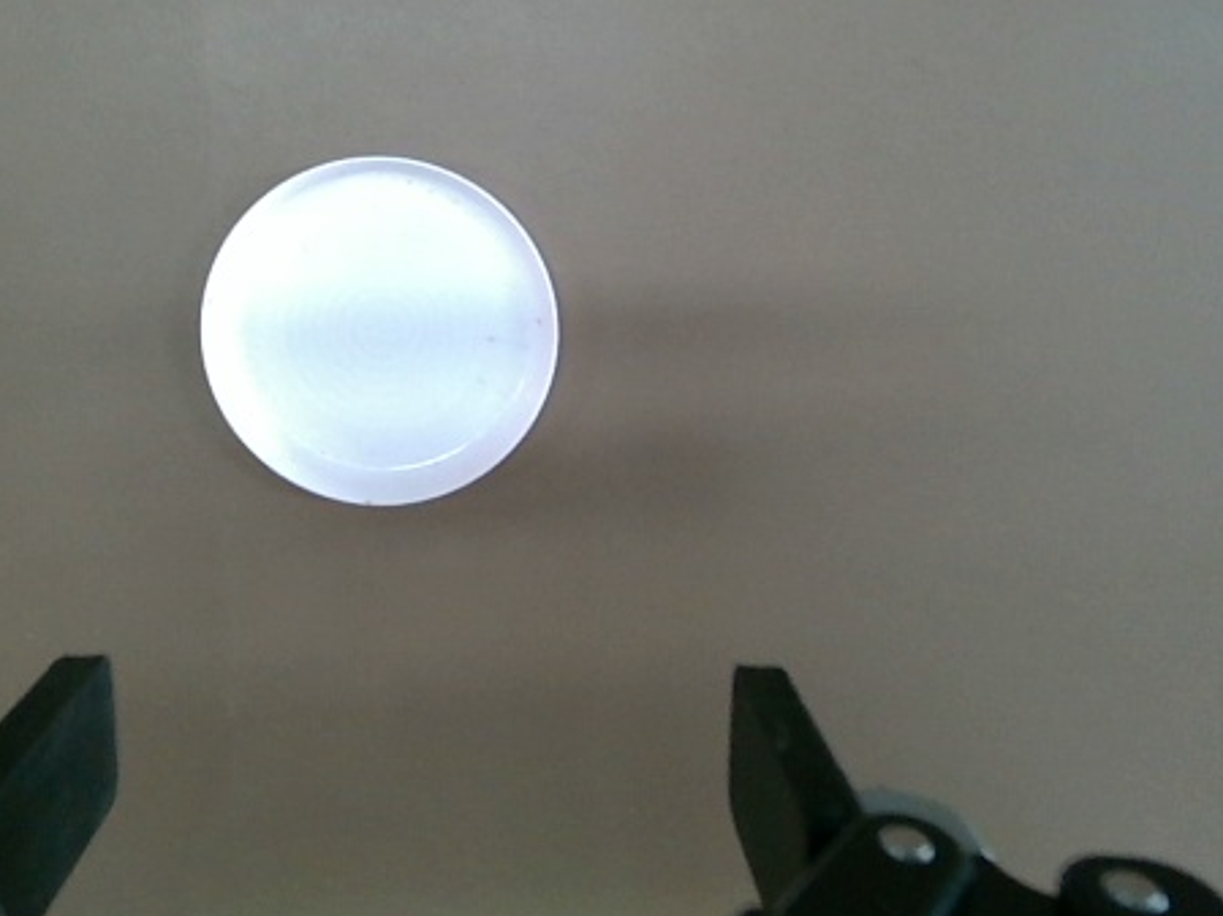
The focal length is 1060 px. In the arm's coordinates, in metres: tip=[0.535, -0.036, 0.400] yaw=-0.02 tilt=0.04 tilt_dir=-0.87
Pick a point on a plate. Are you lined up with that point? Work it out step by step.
Plate: at (376, 313)
Where the gripper would land: (454, 309)
Offset right in the picture: about -0.042 m
Offset up in the picture: about -0.002 m
Picture right, in the arm's axes = (cos(yaw), sin(yaw)) = (cos(-0.02), sin(-0.02)) = (1.000, -0.020)
Picture up, in the arm's axes = (-sin(yaw), cos(yaw)) = (0.020, 1.000)
Move = offset right * picture right + offset up * picture up = -0.042 * (1.000, -0.020) + (-0.002) * (0.020, 1.000) = (-0.042, -0.001) m
New position = tip + move = (0.535, -0.036) + (-0.042, -0.001) = (0.493, -0.037) m
Distance to move = sqrt((-0.042)^2 + (-0.001)^2) = 0.042 m
Lined up (within 0.02 m)? 0.042 >= 0.02, so no
